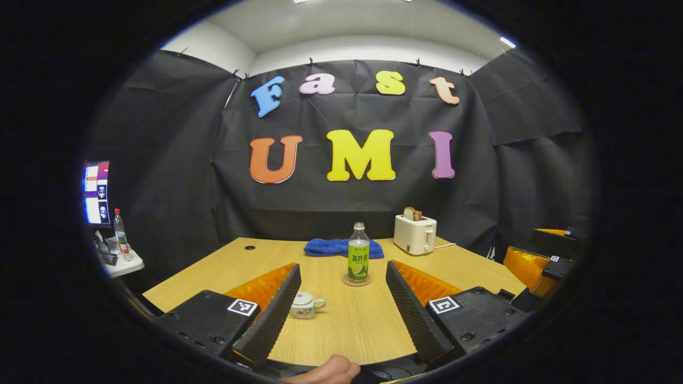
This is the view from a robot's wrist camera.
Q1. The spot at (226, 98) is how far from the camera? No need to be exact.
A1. Its depth is about 81 centimeters.

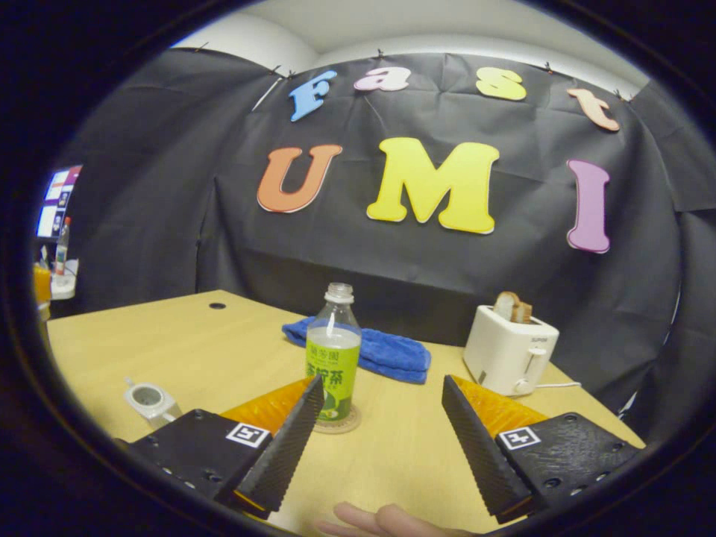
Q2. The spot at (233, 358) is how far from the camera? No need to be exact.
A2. Its depth is about 40 centimeters.

